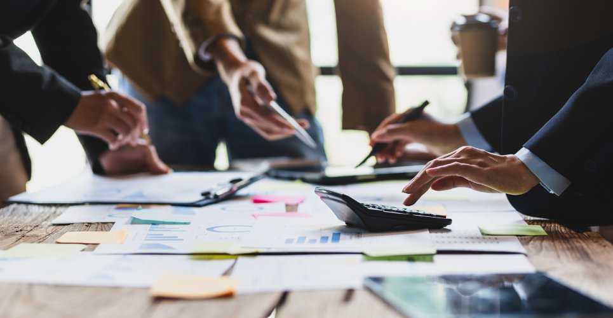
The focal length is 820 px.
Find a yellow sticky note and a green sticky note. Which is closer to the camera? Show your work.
Yellow sticky note: at (194, 287), depth ≈ 67.4 cm
Green sticky note: at (398, 250), depth ≈ 74.3 cm
Comparison: 67.4 < 74.3
Answer: yellow sticky note
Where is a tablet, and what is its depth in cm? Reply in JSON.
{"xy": [345, 174], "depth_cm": 113.9}
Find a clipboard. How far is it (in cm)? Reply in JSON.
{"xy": [143, 189], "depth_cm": 105.5}
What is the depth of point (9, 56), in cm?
97.4
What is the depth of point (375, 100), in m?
1.335
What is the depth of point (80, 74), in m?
1.225
